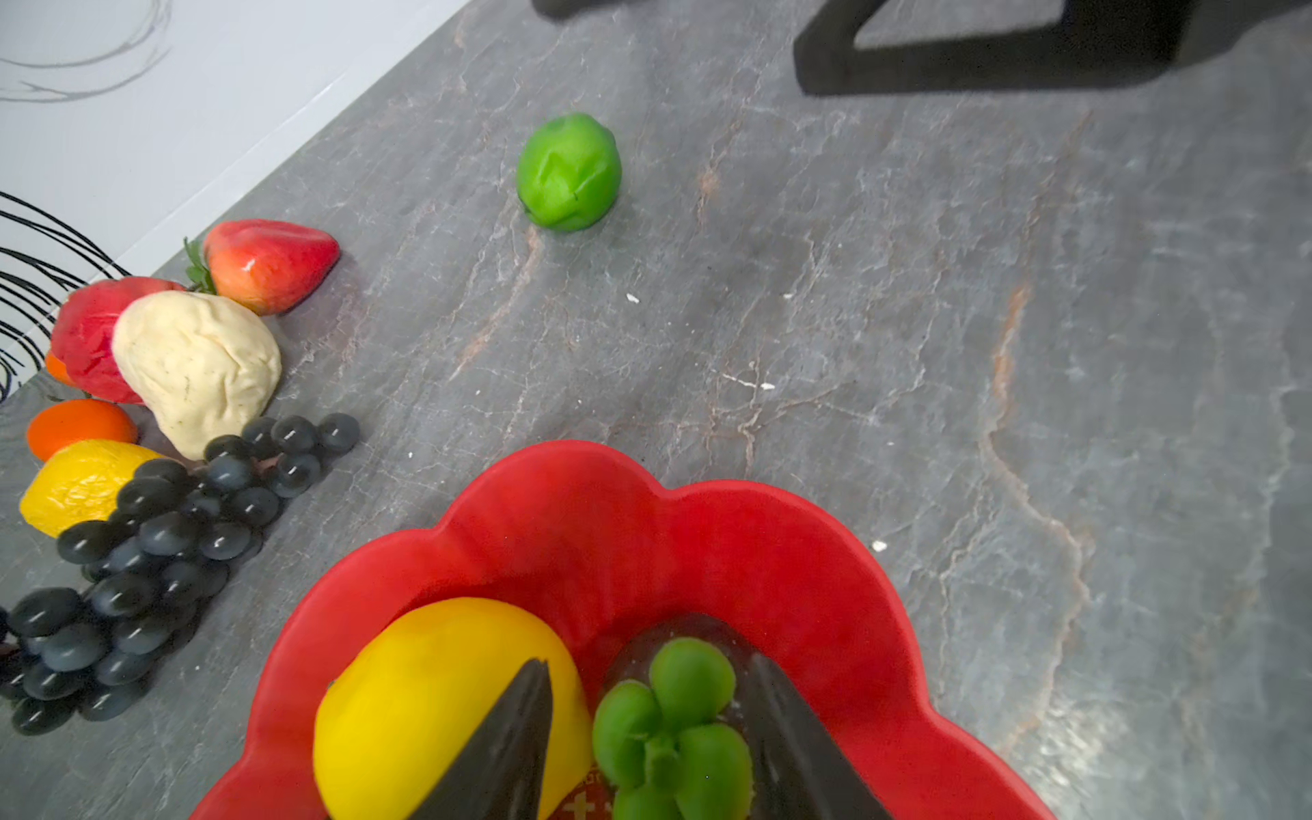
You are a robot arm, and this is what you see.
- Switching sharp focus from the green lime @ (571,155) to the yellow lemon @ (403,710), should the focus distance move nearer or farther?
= nearer
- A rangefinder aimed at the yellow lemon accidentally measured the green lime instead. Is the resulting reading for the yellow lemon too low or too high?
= too high
